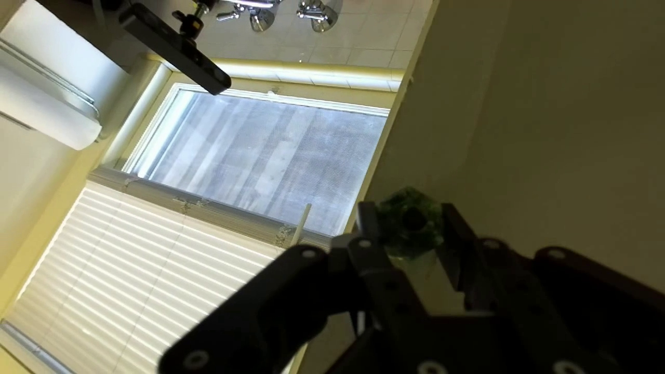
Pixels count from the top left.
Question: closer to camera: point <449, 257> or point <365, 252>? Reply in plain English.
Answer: Point <365, 252> is nearer the lens.

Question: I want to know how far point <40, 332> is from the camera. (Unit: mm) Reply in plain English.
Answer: Maybe 861 mm.

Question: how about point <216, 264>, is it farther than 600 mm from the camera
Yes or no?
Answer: Yes.

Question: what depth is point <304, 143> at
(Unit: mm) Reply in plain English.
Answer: About 878 mm.

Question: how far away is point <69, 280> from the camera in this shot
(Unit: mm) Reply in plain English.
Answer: About 897 mm.

